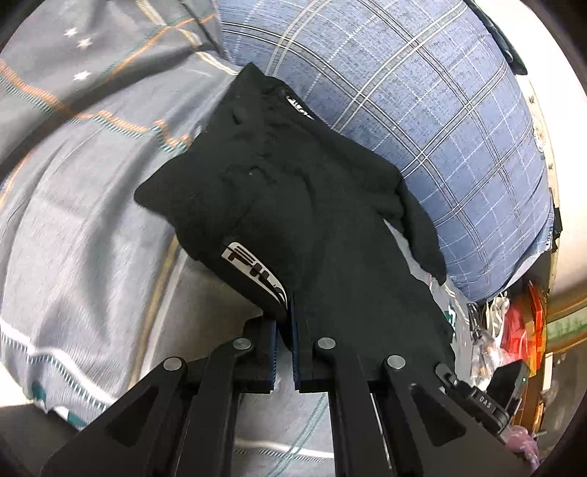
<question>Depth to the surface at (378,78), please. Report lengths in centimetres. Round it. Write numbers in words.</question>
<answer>Twenty-eight centimetres</answer>
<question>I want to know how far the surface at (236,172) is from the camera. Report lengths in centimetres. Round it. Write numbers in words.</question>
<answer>Sixteen centimetres</answer>
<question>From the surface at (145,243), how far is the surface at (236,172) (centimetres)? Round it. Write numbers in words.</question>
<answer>Nine centimetres</answer>
